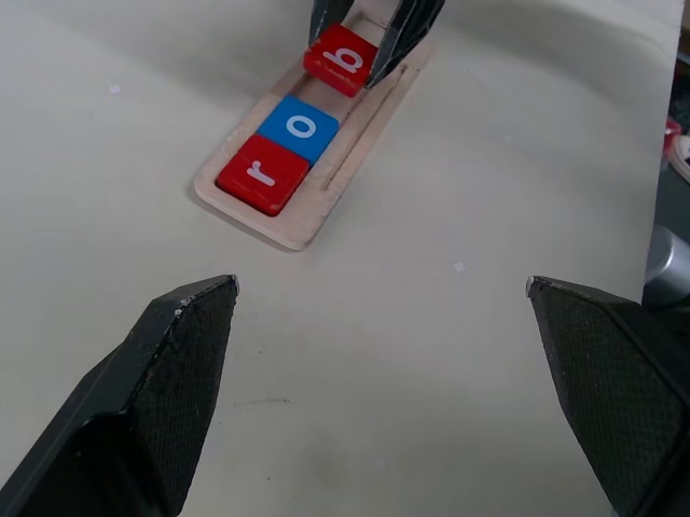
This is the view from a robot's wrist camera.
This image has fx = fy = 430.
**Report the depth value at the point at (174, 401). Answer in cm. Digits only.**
6.7

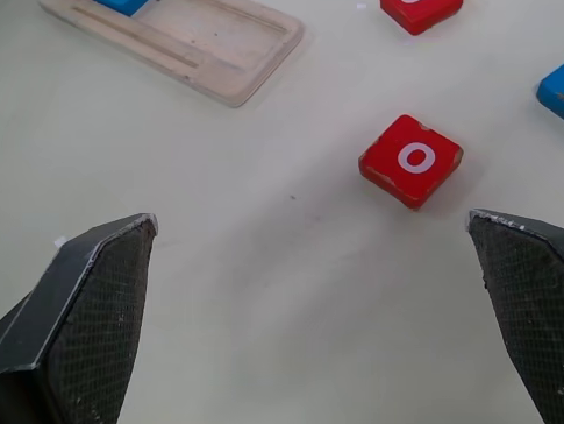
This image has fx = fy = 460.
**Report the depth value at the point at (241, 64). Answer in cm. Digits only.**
22.9

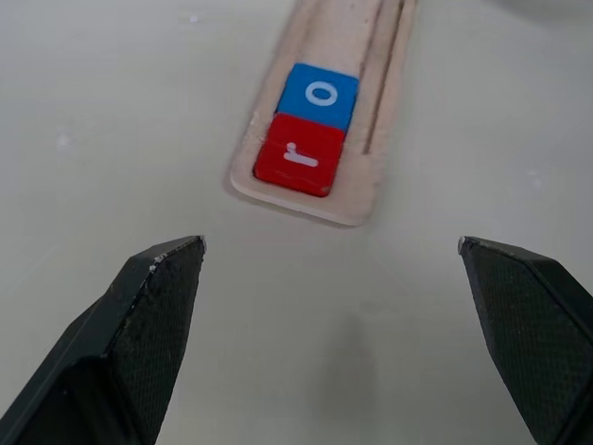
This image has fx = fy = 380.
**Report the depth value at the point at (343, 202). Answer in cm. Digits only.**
14.5

